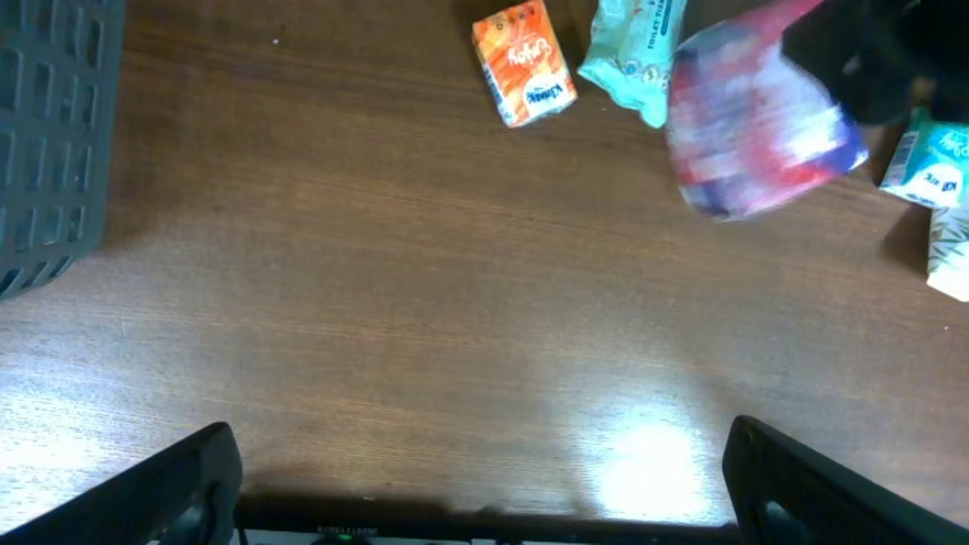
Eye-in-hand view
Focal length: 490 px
where's the orange box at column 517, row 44 from the tool tip, lateral vertical and depth
(in centimetres) Don't use digits. Right two centimetres; up seven centimetres; forward thirty-one centimetres
